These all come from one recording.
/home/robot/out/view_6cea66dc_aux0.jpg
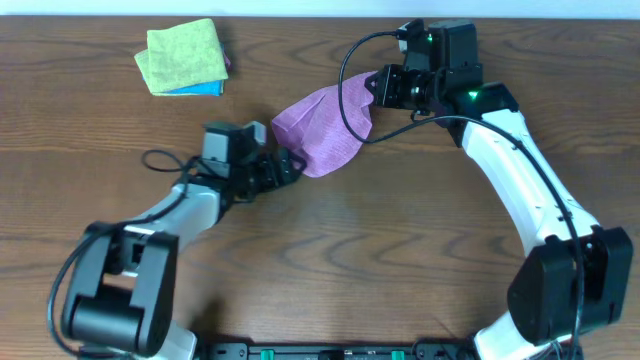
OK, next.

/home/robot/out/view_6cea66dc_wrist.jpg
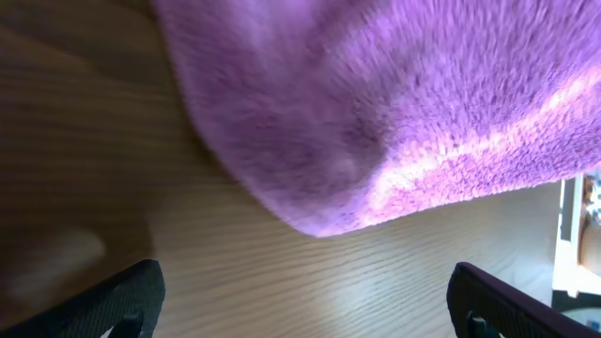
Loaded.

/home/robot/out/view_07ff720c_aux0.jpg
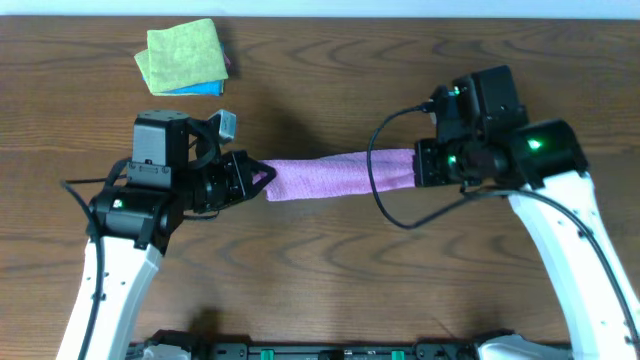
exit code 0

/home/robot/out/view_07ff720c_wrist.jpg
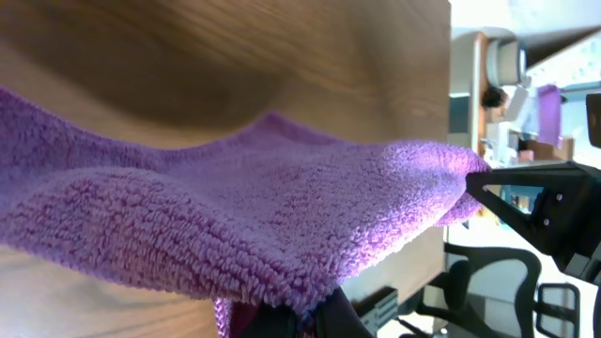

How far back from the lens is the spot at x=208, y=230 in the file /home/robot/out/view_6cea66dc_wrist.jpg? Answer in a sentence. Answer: The range from the camera to the spot at x=208, y=230 in the file /home/robot/out/view_6cea66dc_wrist.jpg is 120 mm.
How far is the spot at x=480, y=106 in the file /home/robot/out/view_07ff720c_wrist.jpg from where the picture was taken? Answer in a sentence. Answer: From where the picture was taken, the spot at x=480, y=106 in the file /home/robot/out/view_07ff720c_wrist.jpg is about 1166 mm away.
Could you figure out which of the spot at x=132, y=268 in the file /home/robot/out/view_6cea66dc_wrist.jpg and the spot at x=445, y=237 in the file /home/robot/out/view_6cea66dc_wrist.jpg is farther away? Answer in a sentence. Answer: Ranking the spot at x=132, y=268 in the file /home/robot/out/view_6cea66dc_wrist.jpg and the spot at x=445, y=237 in the file /home/robot/out/view_6cea66dc_wrist.jpg by depth, the farther comes out as the spot at x=445, y=237 in the file /home/robot/out/view_6cea66dc_wrist.jpg.
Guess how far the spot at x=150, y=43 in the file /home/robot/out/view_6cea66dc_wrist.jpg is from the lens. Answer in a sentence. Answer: The distance between the lens and the spot at x=150, y=43 in the file /home/robot/out/view_6cea66dc_wrist.jpg is 101 mm.
